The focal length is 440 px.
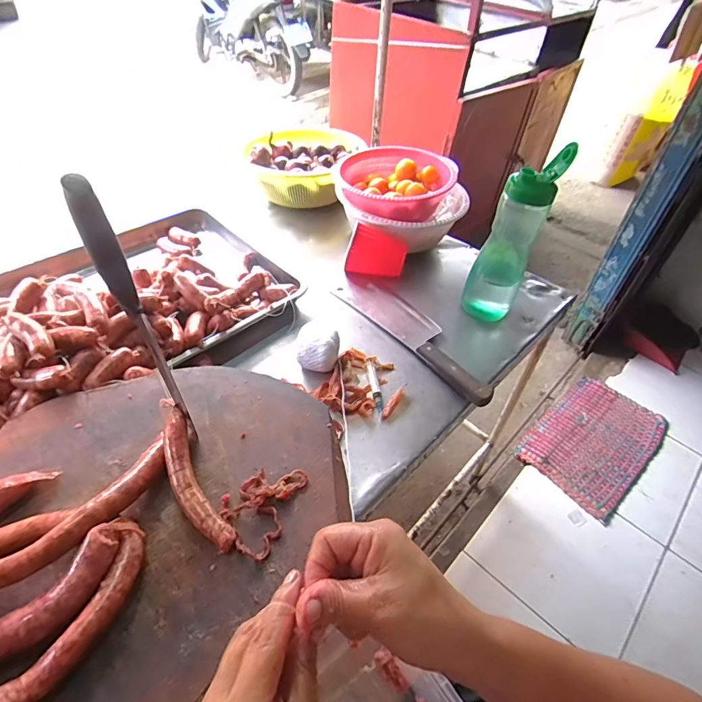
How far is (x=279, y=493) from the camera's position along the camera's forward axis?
44.0 cm

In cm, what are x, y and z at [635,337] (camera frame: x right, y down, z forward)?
(110.7, -5.1, 169.8)

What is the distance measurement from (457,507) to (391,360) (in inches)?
30.76

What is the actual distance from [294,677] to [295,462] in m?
0.24

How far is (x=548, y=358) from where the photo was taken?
68.53 inches

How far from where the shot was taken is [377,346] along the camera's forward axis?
0.75m

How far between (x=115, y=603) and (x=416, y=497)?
105.4 centimetres

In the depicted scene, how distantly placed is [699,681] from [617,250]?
1.21m

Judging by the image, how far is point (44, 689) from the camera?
0.32 meters

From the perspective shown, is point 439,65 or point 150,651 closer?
point 150,651

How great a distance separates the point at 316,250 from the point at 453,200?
0.34 m

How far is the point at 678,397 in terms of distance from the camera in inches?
66.25

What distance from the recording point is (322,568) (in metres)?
0.28

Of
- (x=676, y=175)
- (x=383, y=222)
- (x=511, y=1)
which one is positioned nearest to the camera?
(x=383, y=222)

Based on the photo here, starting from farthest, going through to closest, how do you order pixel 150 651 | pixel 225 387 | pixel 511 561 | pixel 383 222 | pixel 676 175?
pixel 676 175 > pixel 511 561 > pixel 383 222 > pixel 225 387 > pixel 150 651

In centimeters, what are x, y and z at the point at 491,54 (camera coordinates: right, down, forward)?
(59.4, -125.2, 184.2)

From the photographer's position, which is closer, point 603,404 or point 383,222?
point 383,222

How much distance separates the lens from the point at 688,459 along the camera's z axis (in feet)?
4.54

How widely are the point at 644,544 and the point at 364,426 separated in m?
1.06

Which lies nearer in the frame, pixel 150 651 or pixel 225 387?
pixel 150 651

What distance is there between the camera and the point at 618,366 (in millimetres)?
1648

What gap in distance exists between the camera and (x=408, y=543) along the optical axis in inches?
11.22

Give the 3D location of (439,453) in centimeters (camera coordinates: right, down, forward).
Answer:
(29.1, 34.0, 143.9)
